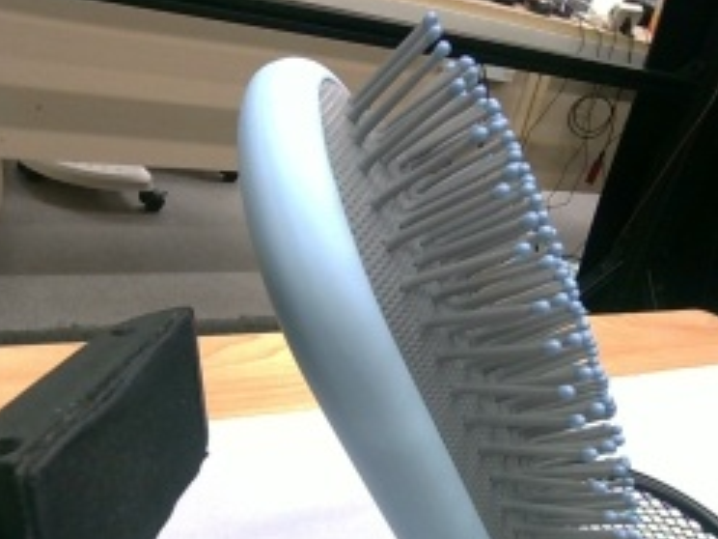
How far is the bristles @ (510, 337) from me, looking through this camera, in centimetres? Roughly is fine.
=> 9 cm
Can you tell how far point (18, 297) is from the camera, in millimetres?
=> 1386 mm
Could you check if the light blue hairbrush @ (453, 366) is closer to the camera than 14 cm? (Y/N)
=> Y
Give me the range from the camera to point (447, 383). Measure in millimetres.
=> 88 mm
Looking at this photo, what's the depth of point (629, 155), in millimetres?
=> 1324 mm
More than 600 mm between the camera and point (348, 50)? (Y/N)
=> Y
